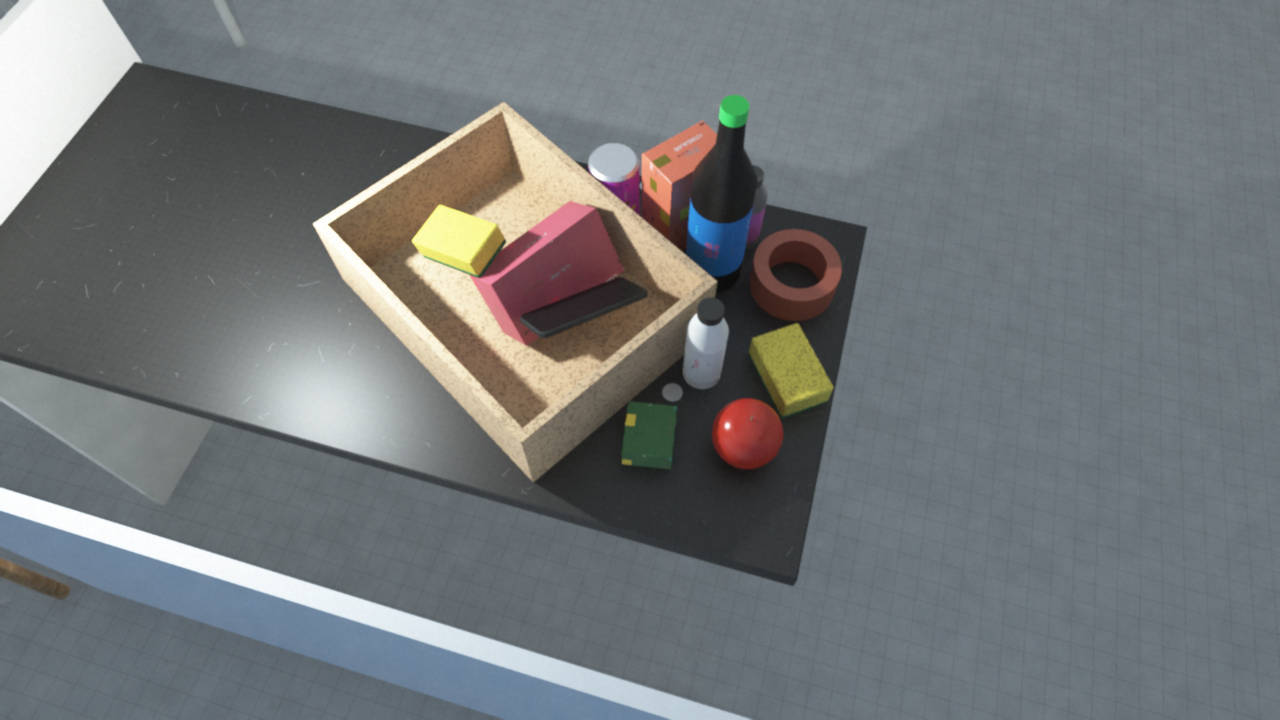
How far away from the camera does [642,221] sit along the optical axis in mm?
1033

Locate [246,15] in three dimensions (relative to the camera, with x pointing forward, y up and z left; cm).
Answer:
(237.2, 97.5, 111.3)

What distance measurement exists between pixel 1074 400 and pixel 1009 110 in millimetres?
848

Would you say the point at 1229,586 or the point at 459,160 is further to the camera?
the point at 1229,586

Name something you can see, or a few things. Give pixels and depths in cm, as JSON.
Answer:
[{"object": "sponge", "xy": [460, 241], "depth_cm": 100.4}]

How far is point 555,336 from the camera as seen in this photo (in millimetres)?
1090

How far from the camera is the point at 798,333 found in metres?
1.049

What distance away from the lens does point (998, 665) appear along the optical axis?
153.8 cm

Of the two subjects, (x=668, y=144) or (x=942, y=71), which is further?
(x=942, y=71)

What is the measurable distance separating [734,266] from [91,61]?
101.3cm

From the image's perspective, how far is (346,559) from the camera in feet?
5.342

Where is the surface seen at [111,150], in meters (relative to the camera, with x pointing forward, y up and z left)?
(1.244, 0.311, 0.784)

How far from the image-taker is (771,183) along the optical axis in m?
2.084

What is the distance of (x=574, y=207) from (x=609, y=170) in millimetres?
65

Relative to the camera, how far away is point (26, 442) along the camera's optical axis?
1.744 m

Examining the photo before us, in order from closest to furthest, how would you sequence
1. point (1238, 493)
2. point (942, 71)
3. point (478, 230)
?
point (478, 230)
point (1238, 493)
point (942, 71)

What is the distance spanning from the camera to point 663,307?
3.646ft

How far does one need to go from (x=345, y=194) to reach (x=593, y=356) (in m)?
0.451
